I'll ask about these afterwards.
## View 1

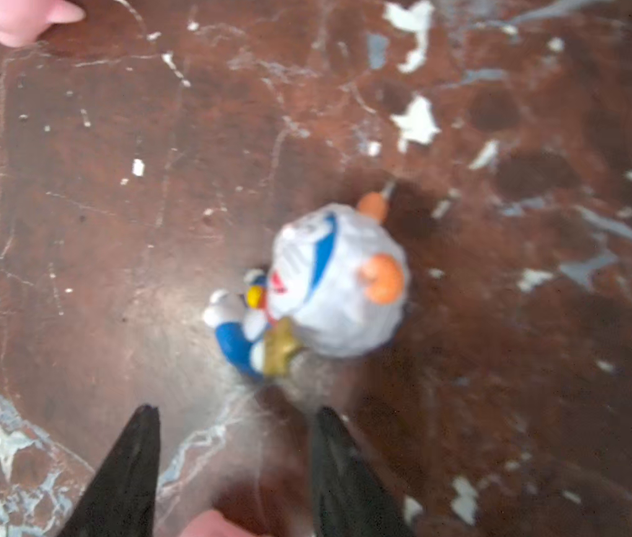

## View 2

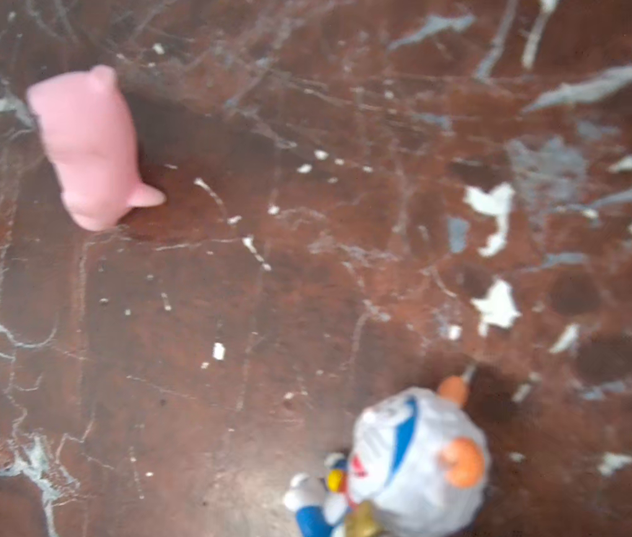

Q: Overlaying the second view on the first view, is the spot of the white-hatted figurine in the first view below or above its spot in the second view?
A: Above
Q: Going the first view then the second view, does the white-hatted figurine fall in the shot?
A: Yes
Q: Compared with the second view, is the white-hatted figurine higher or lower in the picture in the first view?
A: Higher
